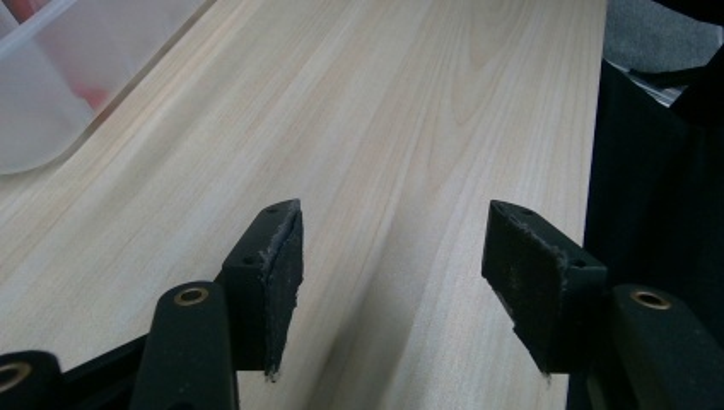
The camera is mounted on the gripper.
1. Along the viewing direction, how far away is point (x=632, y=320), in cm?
6.0cm
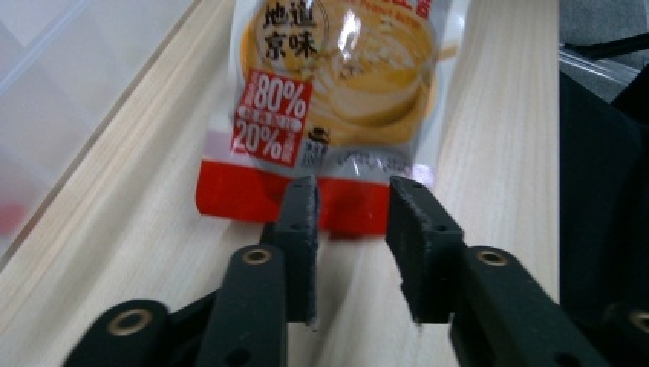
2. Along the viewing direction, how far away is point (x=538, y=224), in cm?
15.0cm
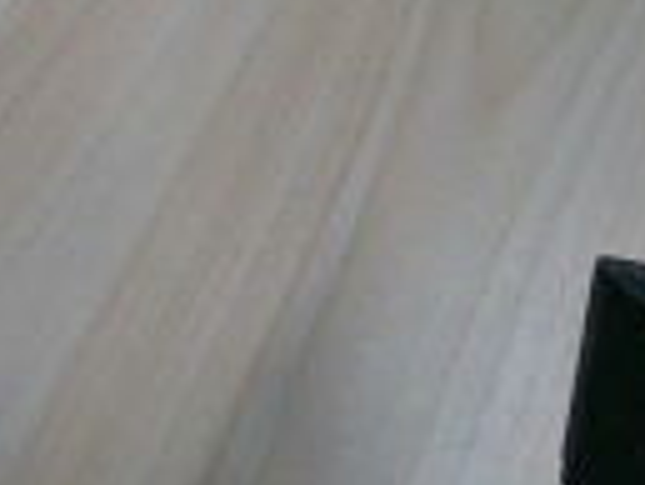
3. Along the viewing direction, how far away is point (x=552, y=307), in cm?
16.5cm
